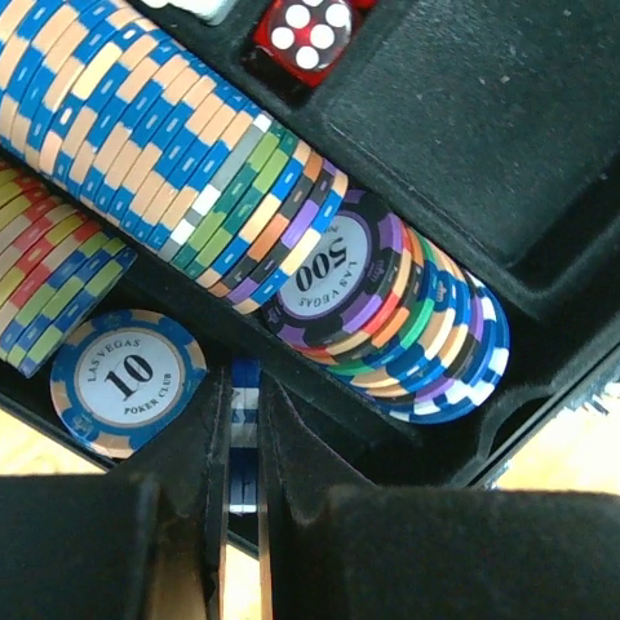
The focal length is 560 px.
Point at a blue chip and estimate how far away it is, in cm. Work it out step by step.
Pixel: (127, 375)
Opposite edges: (69, 430), (176, 323)
Size in the image = sqrt((176 - 69)**2 + (430 - 323)**2) = 151 px
True size ~ 3.5 cm
Distance from the camera = focal length * true size / size in the image = 560 * 3.5 / 151 = 13.0 cm
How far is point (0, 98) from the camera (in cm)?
10.3
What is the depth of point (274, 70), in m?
0.123
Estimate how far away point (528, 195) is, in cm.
14.2
